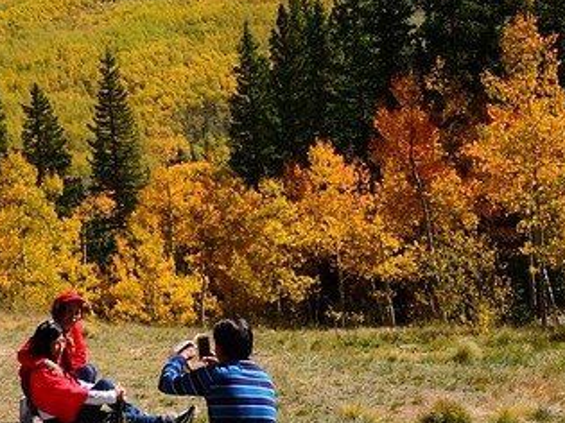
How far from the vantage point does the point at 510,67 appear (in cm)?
2660

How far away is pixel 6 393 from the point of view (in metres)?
13.9

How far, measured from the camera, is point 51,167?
209 ft

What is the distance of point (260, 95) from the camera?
174 ft

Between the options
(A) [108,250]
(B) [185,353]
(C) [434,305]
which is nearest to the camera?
(B) [185,353]

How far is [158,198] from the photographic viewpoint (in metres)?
55.7

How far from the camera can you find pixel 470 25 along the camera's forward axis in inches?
1357

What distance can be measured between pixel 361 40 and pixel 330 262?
11.1 metres

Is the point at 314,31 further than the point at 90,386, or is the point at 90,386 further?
the point at 314,31

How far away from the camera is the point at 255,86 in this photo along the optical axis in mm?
54415

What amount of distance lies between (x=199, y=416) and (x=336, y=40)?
39.3 metres

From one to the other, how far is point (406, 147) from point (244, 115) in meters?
21.5

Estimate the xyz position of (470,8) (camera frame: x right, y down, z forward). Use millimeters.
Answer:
(7106, -7727, 34256)

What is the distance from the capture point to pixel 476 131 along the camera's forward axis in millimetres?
32034

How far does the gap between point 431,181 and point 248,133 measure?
2235 centimetres

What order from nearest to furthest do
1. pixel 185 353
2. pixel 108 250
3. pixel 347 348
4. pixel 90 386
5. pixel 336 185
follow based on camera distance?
pixel 185 353, pixel 90 386, pixel 347 348, pixel 336 185, pixel 108 250

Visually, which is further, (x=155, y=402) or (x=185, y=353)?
(x=155, y=402)

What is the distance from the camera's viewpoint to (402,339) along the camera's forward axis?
2338 cm

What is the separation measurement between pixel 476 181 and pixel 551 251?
22.7ft

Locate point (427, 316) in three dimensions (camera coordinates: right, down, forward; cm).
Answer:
(551, 393, 3600)

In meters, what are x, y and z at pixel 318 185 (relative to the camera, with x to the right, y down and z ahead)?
(1.52, -1.17, 39.52)

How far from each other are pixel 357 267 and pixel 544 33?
1227 centimetres

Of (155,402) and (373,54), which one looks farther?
(373,54)
